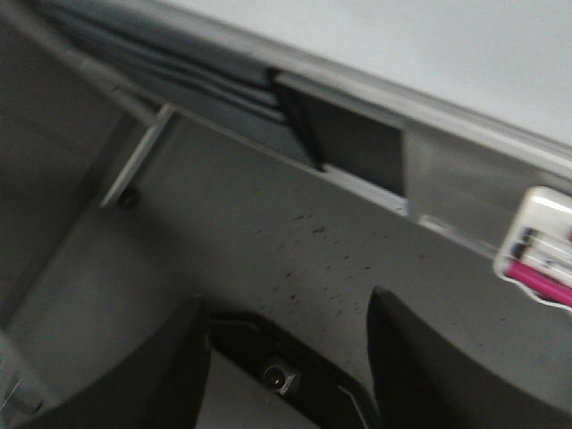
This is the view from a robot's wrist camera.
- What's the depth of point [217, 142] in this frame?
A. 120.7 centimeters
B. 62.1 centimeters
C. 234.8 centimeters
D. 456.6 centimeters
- A
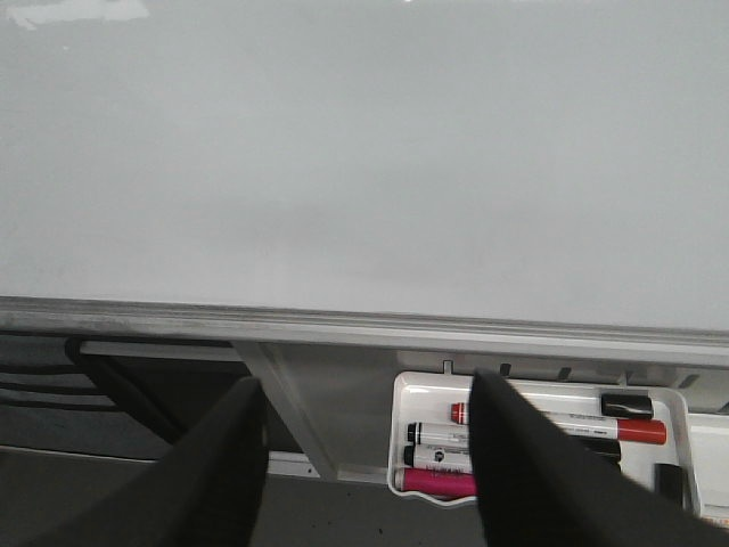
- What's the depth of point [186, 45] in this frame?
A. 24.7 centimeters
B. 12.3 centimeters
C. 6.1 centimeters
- A
